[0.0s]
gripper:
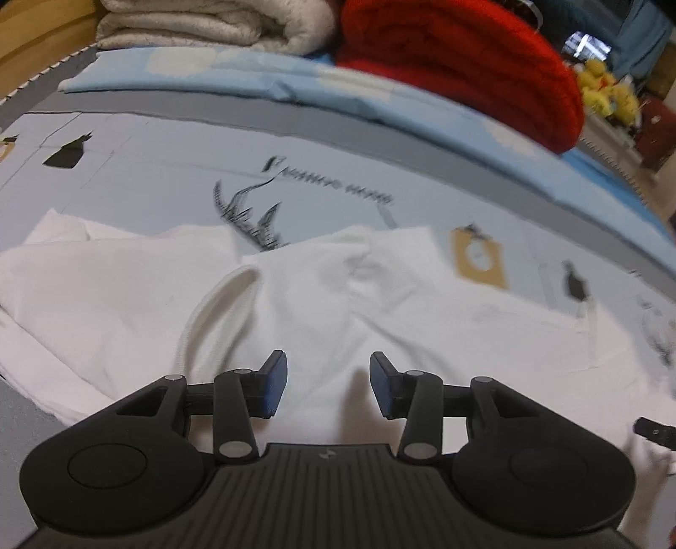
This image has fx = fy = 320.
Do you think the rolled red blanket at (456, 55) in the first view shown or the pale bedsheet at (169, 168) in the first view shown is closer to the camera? Checking the rolled red blanket at (456, 55) in the first view shown against the pale bedsheet at (169, 168) in the first view shown, the one with less depth is the pale bedsheet.
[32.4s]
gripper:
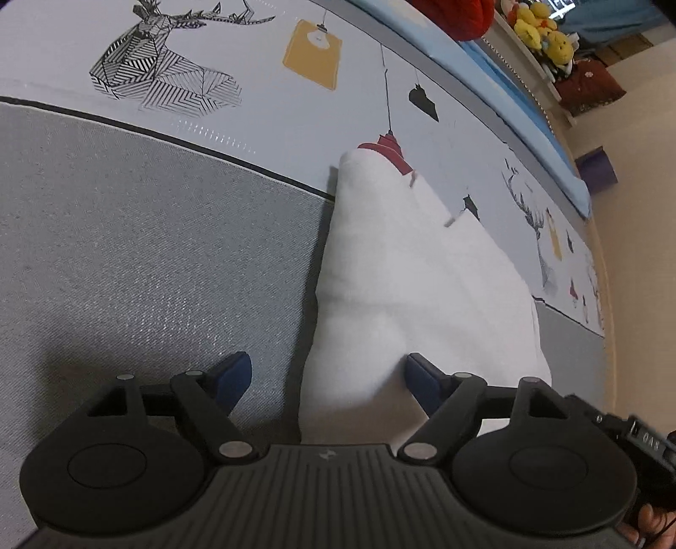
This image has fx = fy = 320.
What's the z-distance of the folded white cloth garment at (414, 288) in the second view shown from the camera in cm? Measured from the camera, the folded white cloth garment at (414, 288) in the second view shown is 18.1 cm away.
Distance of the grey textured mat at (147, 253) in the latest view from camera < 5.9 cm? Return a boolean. False
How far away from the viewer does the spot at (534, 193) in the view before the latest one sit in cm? The distance from the camera to the spot at (534, 193) in the view before the latest one is 40.6 cm.
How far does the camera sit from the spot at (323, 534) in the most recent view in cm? From the lens, the spot at (323, 534) in the most recent view is about 3.8 cm away.
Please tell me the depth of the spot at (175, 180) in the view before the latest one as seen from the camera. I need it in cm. The distance between the lens and the spot at (175, 180) in the view before the latest one is 24.5 cm.
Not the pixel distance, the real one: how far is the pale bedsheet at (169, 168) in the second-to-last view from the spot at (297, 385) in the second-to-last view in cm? As the crow flies, the pale bedsheet at (169, 168) in the second-to-last view to the spot at (297, 385) in the second-to-last view is 22.9 cm.
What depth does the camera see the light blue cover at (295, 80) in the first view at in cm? From where the picture was taken, the light blue cover at (295, 80) in the first view is about 37.4 cm away.
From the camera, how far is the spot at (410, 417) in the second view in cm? From where the picture was taken, the spot at (410, 417) in the second view is about 15.4 cm away.
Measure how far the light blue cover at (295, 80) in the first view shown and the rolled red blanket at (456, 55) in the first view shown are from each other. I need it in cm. The Euclidean distance from the light blue cover at (295, 80) in the first view shown to the rolled red blanket at (456, 55) in the first view shown measures 31.0 cm.
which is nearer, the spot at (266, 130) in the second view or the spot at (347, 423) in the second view In the depth comparison of the spot at (266, 130) in the second view and the spot at (347, 423) in the second view, the closer one is the spot at (347, 423) in the second view.
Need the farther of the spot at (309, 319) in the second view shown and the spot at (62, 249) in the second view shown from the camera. Of the spot at (309, 319) in the second view shown and the spot at (62, 249) in the second view shown, the one with the larger depth is the spot at (309, 319) in the second view shown.
